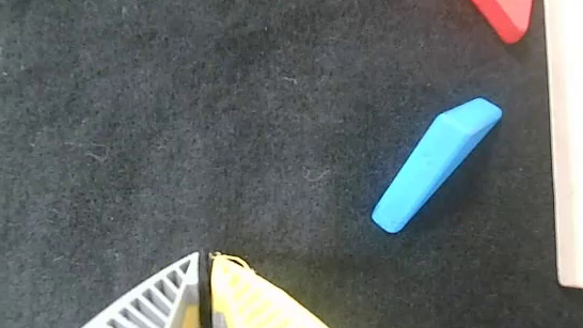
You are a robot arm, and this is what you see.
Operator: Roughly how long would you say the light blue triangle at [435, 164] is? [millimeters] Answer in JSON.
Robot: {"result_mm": 46}
